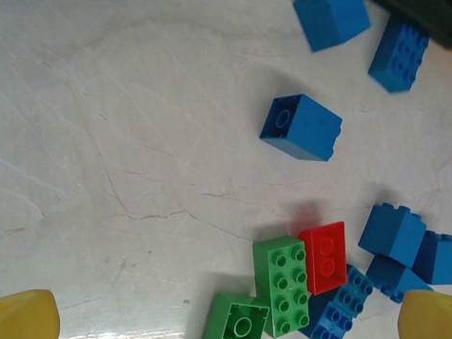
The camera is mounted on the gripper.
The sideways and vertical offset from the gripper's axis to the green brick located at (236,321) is 0.006 m to the right and 0.119 m down.
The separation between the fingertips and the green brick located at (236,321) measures 0.158 m.
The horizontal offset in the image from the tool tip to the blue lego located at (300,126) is 0.047 m to the right.
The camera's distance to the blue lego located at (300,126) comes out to 0.238 m.
